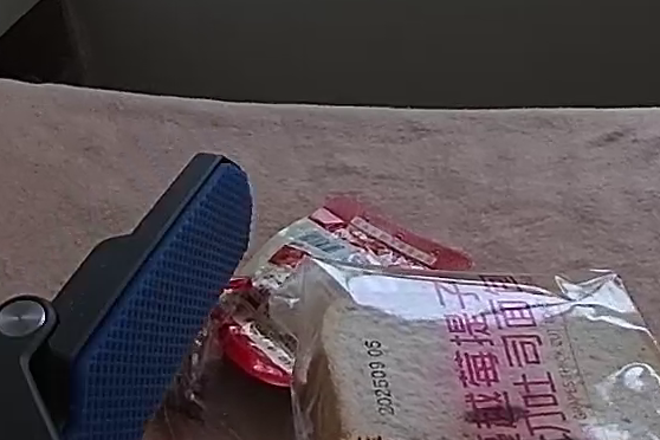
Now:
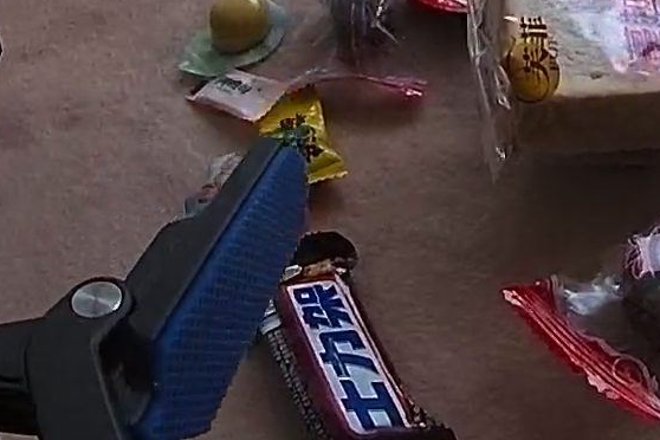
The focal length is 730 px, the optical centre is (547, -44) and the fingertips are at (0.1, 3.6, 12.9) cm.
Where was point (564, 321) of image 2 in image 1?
out of view
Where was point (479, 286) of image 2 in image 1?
out of view
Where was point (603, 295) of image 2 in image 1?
out of view
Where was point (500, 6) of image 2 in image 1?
[333, 414]
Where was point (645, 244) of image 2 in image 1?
out of view
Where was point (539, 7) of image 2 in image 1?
[378, 423]
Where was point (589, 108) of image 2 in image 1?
out of view
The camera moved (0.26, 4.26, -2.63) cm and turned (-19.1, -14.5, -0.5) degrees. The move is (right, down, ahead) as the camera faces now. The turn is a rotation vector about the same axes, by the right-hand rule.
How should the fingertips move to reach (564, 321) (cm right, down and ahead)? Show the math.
In image 1: out of view, so can't triangulate
Estimated depth ≈ 17.5 cm
Right of the camera ≈ 0.5 cm
Down from the camera ≈ 9.6 cm
From the fingertips = (right, down, depth) - fingertips = (0.5, 9.6, 17.5) - (0.1, 3.6, 12.9) = (0.4, 6.0, 4.6) cm
Is that point where the fingertips would close? no
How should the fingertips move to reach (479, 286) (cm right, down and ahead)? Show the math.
In image 1: out of view, so can't triangulate
Estimated depth ≈ 20.2 cm
Right of the camera ≈ -2.0 cm
Down from the camera ≈ 9.9 cm
From the fingertips = (right, down, depth) - fingertips = (-2.0, 9.9, 20.2) - (0.1, 3.6, 12.9) = (-2.1, 6.3, 7.3) cm
Is that point where the fingertips would close? no
